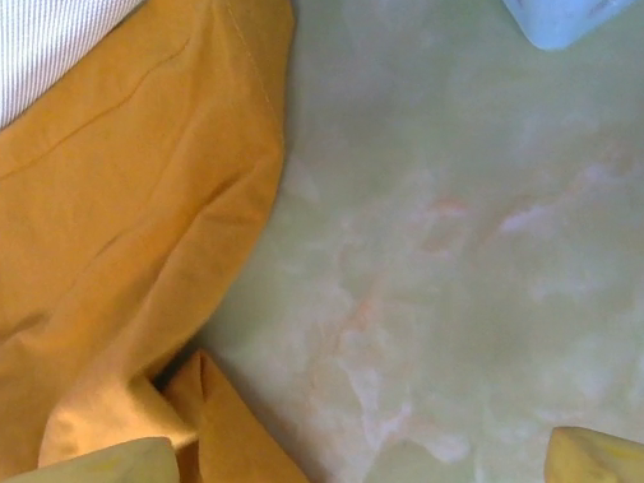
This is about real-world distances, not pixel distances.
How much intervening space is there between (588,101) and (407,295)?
0.08 metres

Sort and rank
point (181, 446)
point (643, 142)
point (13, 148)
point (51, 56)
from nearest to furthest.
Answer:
point (643, 142) → point (181, 446) → point (51, 56) → point (13, 148)

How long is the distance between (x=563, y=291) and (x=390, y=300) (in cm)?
5.3

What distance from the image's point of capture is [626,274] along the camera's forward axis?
13.7 centimetres

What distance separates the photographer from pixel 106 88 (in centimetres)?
19.8

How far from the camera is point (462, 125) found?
0.15 metres

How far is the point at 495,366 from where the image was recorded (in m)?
0.15

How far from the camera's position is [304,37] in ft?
0.56

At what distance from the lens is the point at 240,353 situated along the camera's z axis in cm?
18.3

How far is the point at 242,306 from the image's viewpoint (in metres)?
0.18

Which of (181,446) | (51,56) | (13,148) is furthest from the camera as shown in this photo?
(13,148)

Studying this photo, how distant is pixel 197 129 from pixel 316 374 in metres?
0.10

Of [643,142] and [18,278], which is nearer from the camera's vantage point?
[643,142]

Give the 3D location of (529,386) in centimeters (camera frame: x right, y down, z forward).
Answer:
(6.4, 4.5, 14.8)

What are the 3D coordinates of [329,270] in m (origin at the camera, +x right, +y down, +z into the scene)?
(0.003, 0.010, 0.169)

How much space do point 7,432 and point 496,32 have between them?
23.1 cm

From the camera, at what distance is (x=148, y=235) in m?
0.19

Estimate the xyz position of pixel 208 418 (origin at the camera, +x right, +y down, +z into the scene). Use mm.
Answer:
(-38, 60, 168)

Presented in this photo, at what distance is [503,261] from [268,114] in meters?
0.09

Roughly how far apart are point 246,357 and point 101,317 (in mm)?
63

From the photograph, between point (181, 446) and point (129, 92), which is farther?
point (129, 92)

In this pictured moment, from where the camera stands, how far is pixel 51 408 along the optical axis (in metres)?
0.20

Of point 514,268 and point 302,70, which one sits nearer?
point 514,268
